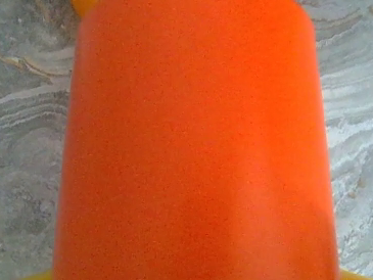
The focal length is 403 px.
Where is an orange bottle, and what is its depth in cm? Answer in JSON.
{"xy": [195, 150], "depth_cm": 5.8}
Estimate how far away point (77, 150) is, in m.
0.065
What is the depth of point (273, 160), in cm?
6.1
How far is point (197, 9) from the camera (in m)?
0.065
